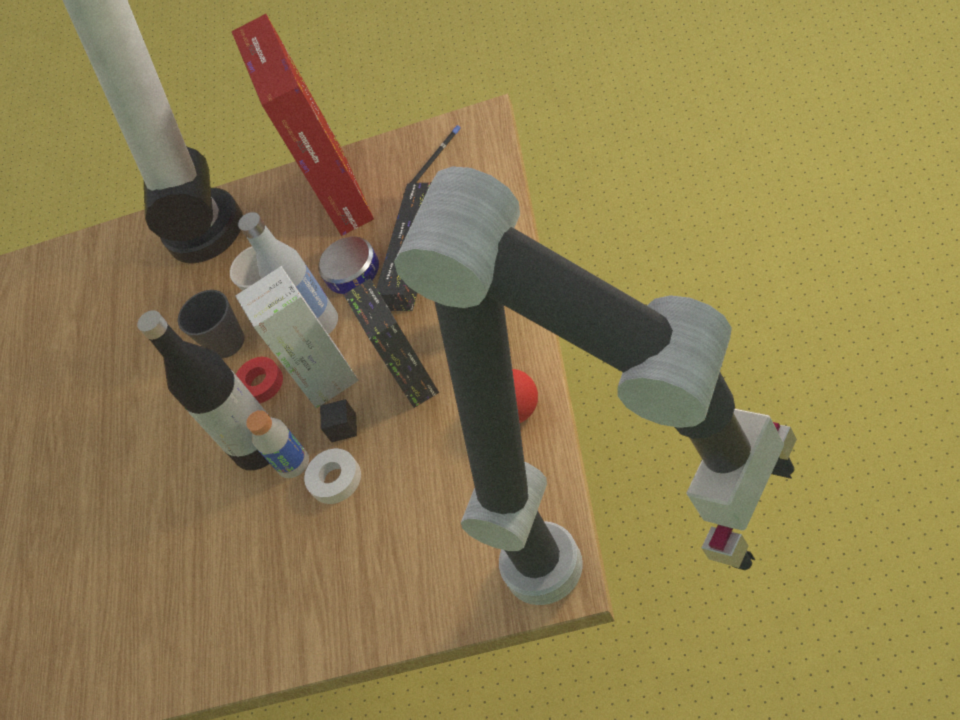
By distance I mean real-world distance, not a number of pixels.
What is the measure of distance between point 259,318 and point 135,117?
0.386 metres

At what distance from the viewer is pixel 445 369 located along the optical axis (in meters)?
1.737

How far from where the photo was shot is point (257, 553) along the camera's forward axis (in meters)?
1.663

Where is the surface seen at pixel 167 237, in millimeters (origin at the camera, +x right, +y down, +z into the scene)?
(-473, -186, 1950)

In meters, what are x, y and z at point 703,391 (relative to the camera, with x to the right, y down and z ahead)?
(0.171, 0.024, 0.988)

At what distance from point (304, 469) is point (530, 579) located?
38.5 cm

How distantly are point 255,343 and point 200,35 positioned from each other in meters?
1.862

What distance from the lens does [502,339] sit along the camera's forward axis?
1072 millimetres

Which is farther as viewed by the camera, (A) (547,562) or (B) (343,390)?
(B) (343,390)

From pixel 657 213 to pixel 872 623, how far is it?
0.974 metres

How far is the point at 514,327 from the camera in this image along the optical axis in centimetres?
174.2

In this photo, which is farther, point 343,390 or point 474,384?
point 343,390

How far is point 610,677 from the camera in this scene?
6.999ft

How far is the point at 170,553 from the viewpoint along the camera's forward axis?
5.591 ft

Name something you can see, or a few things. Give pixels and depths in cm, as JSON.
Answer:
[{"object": "bottle", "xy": [207, 391], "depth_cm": 159.3}]

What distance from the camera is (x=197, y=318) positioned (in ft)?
6.115

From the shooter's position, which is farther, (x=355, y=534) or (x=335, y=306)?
(x=335, y=306)

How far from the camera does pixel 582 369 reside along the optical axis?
2.493 metres
